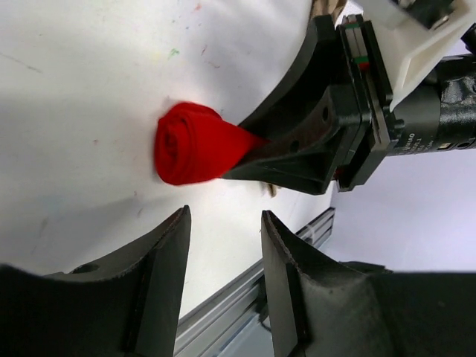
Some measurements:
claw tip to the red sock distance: 4.6 cm.
